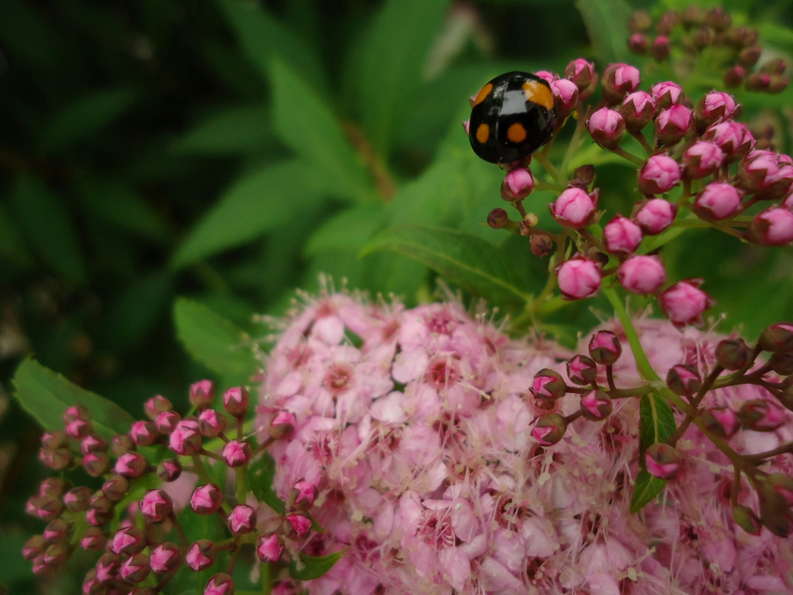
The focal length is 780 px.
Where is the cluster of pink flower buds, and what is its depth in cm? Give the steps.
Position in the image: (704, 36)
Endpoints: (631, 17), (788, 78)
Apparent span = √((788 − 631)² + (78 − 17)²) = 168 px
Real span ≈ 1.3 cm
Distance = focal length × real span / apparent span = 780 × 1.3 / 168 = 6.0 cm
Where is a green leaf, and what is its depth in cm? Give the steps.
Position in the image: (457, 260)
Endpoints: (382, 232), (526, 289)
Apparent span = √((526 − 382)² + (289 − 232)²) = 155 px
Real span ≈ 1.0 cm
Distance = focal length × real span / apparent span = 780 × 1.0 / 155 = 5.0 cm
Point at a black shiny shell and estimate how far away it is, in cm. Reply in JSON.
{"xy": [511, 117], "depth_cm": 4.7}
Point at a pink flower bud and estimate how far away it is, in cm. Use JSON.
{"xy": [685, 302], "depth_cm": 4.2}
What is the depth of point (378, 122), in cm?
8.4
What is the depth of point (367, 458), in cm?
5.2
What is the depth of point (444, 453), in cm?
5.0
